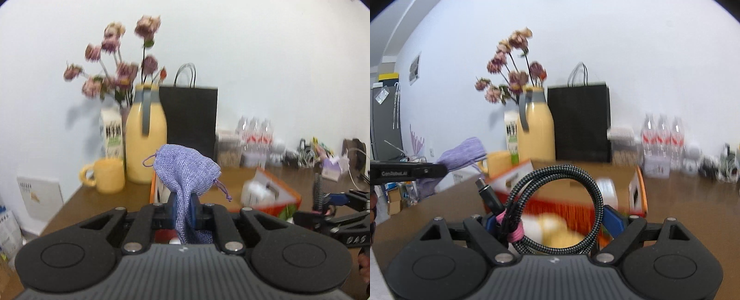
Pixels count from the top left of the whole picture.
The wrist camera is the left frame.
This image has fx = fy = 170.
Input: Quick one: depth of the orange-edged box located at (273, 196)? Use m.
Output: 0.357 metres
Input: The yellow mug located at (106, 176) is it farther from camera than the point at (86, 271)?
Output: yep
Input: How far is the point at (86, 271) to the orange-edged box located at (273, 196)? Use m.
Output: 0.403 metres
Input: If I'm looking through this camera, how far away is the brown table located at (92, 203)? Use m.
Output: 0.401 metres
Input: closer one? the point at (217, 27) / the point at (295, 197)
Output: the point at (295, 197)
Input: distance camera the point at (308, 145)
Use m.
Output: 0.796 metres
